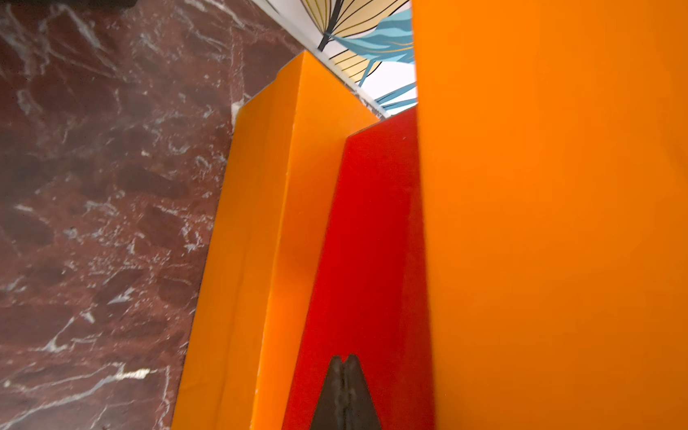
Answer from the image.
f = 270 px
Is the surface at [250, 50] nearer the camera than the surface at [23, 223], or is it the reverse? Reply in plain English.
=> The surface at [23, 223], it seems.
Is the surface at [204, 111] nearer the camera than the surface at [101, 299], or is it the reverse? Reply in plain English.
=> The surface at [101, 299], it seems.
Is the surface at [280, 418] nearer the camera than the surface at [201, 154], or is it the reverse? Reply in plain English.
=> The surface at [280, 418], it seems.
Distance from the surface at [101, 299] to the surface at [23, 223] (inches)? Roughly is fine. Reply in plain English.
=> It comes to 3 inches.
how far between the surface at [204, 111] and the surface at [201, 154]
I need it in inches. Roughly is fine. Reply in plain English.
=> Looks like 2 inches.
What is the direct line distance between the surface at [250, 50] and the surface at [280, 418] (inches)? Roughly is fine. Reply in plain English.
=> It's about 14 inches.
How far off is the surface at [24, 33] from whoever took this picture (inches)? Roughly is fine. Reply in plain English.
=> Roughly 8 inches.
